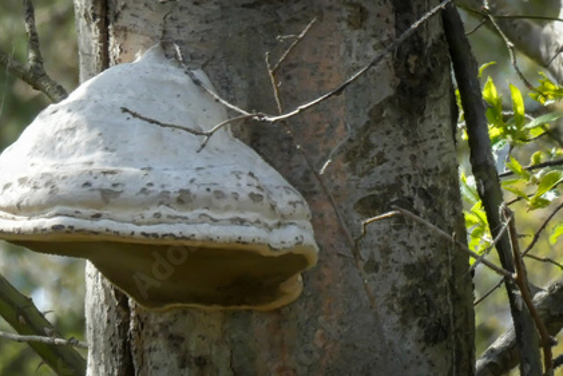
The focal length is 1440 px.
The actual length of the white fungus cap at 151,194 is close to 20.4cm.
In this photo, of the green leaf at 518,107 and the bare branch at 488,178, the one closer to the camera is the bare branch.
